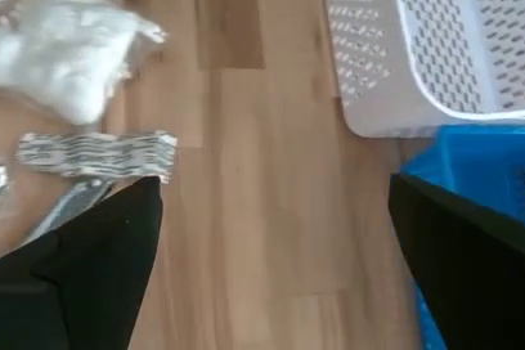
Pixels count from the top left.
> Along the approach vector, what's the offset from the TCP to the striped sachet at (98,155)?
100 millimetres
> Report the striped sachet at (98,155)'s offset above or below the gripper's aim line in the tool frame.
38 millimetres down
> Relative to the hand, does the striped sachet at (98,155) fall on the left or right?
Left
